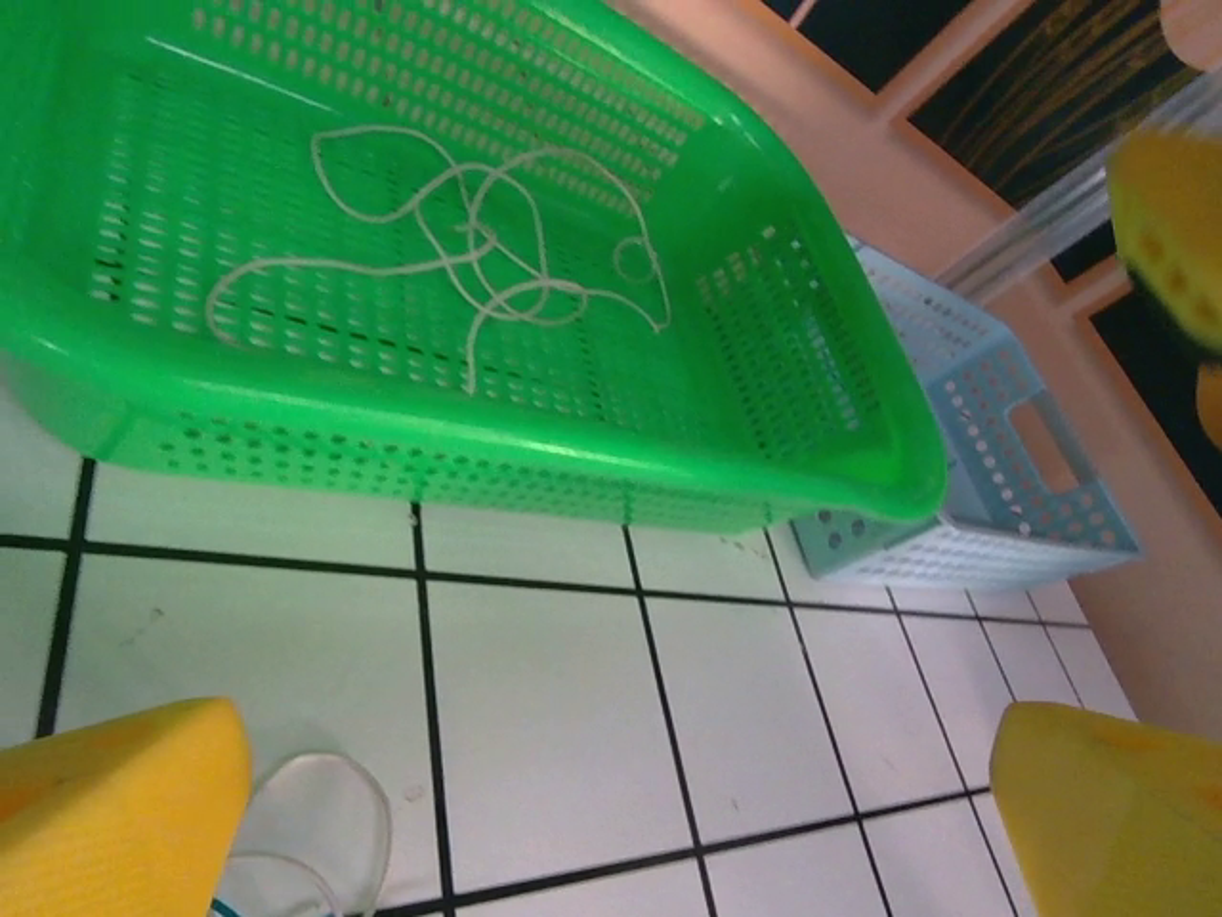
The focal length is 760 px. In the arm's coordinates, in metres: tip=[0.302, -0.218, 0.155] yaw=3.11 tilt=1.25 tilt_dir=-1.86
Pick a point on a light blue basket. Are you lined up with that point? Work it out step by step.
Light blue basket: pixel (1003, 533)
Where the gripper would land if it went straight down: (246, 906)
Gap right in the image ≈ 0.286 m
Gap up in the image ≈ 0.182 m
Image right, in the arm's axes = (cos(yaw), sin(yaw)) = (cos(3.11), sin(3.11)) = (-1.000, 0.032)
Image up, in the arm's axes = (-sin(yaw), cos(yaw)) = (-0.032, -1.000)
Move = gap right * image right + gap up * image up = 0.286 * (-1.000, 0.032) + 0.182 * (-0.032, -1.000) = (-0.292, -0.173) m
Goal = tip + move = (0.302, -0.218) + (-0.292, -0.173) = (0.010, -0.391) m
Length of the move = sqrt((-0.292)^2 + (-0.173)^2) = 0.339 m
Lined up (within 0.02 m)? 0.339 >= 0.02, so no
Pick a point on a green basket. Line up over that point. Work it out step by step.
Green basket: pixel (163, 119)
Where the gripper would land if it went straight down: (246, 906)
Gap right in the image ≈ -0.112 m
Gap up in the image ≈ 0.247 m
Image right, in the arm's axes = (cos(yaw), sin(yaw)) = (cos(3.11), sin(3.11)) = (-1.000, 0.032)
Image up, in the arm's axes = (-sin(yaw), cos(yaw)) = (-0.032, -1.000)
Move = gap right * image right + gap up * image up = -0.112 * (-1.000, 0.032) + 0.247 * (-0.032, -1.000) = (0.104, -0.251) m
Goal = tip + move = (0.302, -0.218) + (0.104, -0.251) = (0.406, -0.469) m
Length of the move = sqrt(0.104^2 + (-0.251)^2) = 0.272 m
Lined up to begin with (within 0.02 m)? 0.272 >= 0.02, so no
